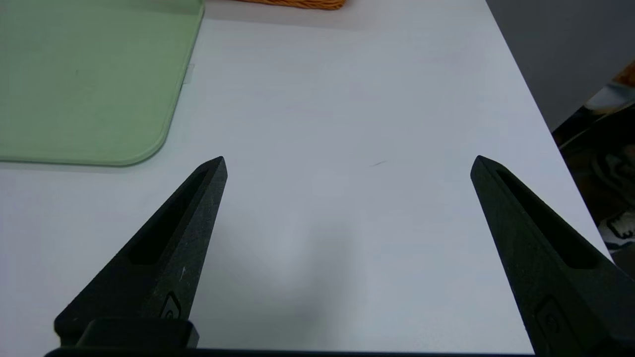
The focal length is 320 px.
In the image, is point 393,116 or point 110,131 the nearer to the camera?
point 110,131

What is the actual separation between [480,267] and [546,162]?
0.496 ft

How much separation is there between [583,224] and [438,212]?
141 millimetres

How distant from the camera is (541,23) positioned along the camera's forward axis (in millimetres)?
673

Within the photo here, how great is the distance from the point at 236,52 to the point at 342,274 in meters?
0.265

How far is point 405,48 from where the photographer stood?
39.7cm

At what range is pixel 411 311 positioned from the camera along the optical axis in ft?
0.786

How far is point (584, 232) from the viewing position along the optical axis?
0.958 feet

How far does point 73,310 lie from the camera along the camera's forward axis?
62 mm

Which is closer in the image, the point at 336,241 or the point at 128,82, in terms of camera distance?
the point at 336,241

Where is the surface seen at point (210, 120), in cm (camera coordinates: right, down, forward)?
(-10.5, -5.8, 30.7)

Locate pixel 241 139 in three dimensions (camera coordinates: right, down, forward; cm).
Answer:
(-7.3, -3.8, 30.0)

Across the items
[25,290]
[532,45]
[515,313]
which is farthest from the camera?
[532,45]

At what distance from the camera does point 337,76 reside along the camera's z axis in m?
0.358

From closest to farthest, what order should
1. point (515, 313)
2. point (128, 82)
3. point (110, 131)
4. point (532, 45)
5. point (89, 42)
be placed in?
point (515, 313) < point (110, 131) < point (128, 82) < point (89, 42) < point (532, 45)

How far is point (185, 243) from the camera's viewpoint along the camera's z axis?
0.083 metres

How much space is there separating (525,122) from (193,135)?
352 millimetres

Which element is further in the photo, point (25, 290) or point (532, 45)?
point (532, 45)

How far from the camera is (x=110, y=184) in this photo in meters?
0.263

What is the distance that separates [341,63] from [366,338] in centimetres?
28.6

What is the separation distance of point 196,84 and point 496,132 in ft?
1.048

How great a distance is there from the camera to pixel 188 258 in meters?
0.085

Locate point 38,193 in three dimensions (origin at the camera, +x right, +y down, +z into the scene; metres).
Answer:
(-0.223, 0.010, 0.252)
